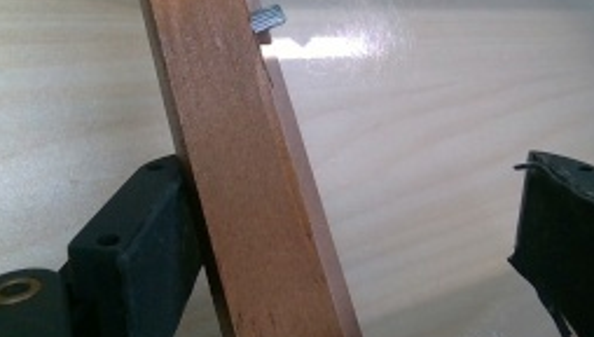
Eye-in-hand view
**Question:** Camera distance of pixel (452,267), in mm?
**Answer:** 157 millimeters

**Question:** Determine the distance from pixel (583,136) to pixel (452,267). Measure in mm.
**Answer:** 100 millimeters

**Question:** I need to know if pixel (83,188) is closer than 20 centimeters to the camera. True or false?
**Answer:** True

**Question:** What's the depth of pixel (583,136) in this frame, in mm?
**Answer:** 209 millimeters

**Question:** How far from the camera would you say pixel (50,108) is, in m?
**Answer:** 0.134 meters

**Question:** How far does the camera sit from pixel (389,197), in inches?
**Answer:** 6.3 inches

